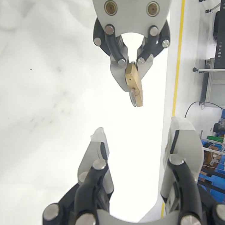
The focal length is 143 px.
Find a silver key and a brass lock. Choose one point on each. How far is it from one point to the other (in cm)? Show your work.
Silver key: pixel (134, 99), depth ≈ 19.0 cm
Brass lock: pixel (132, 77), depth ≈ 16.6 cm
Difference across the image ≈ 2.1 cm
Depth difference = 19.0 − 16.6 = 2.4 cm
Total distance = √(difference across the image² + depth difference²) = √(2.1² + 2.4²) = 3.2 cm
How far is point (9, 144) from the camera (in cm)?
21.3
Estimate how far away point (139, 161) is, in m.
0.499
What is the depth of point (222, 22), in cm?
211.5
